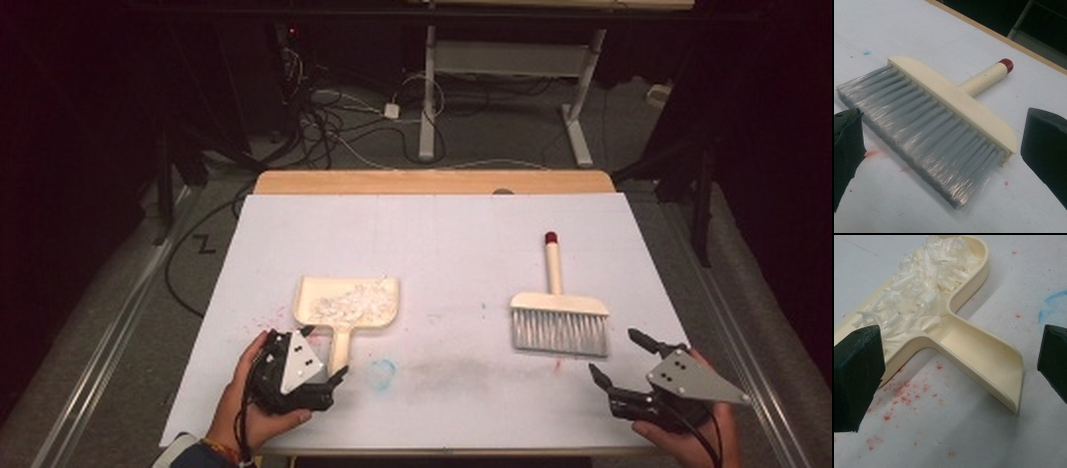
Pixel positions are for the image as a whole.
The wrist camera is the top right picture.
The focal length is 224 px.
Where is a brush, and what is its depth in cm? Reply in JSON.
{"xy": [934, 125], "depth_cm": 19.9}
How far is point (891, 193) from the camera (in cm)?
15.8
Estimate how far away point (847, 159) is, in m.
0.084
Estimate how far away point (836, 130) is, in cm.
7.9
